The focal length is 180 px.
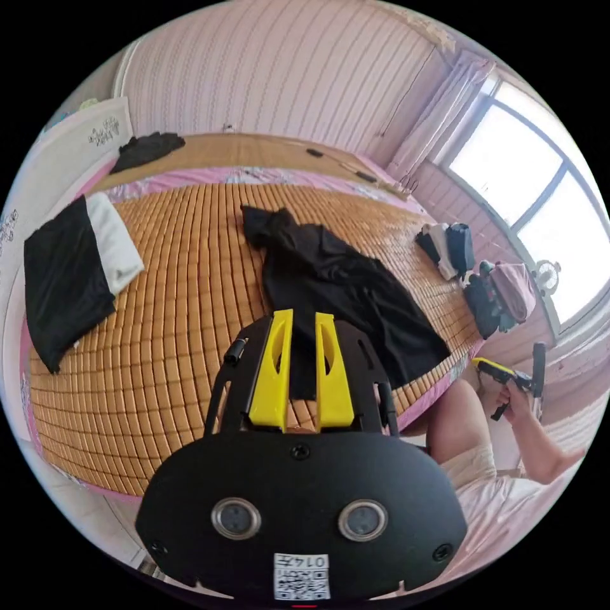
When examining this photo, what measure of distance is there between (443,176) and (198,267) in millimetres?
2466

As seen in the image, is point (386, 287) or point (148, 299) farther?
point (386, 287)

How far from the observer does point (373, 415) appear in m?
0.06

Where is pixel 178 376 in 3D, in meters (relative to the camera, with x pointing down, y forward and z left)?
(0.117, 0.256, 0.227)

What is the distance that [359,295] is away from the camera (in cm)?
47.0

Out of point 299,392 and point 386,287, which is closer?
point 299,392

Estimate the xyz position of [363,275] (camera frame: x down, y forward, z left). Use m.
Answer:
(-0.104, 0.513, -0.170)

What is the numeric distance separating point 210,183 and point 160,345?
2.101 ft

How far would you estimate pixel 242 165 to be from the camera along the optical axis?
69.8 centimetres

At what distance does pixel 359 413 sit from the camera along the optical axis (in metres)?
0.06

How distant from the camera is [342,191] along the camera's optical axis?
0.81 metres

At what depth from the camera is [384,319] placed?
460mm

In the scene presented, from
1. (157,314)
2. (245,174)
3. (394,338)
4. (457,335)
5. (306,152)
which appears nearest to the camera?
(157,314)

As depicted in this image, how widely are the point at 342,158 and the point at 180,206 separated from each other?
1487 mm

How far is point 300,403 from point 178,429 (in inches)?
8.93

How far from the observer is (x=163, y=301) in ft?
1.01

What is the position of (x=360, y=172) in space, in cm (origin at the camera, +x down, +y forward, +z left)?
(-105.0, 108.5, -41.2)

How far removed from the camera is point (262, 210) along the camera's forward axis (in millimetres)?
512

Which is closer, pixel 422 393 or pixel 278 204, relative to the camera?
pixel 422 393

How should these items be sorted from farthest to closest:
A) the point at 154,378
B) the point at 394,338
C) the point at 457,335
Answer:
the point at 457,335
the point at 394,338
the point at 154,378

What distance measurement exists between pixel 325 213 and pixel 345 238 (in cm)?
14.9

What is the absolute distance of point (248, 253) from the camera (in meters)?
0.43

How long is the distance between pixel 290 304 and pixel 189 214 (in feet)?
1.43
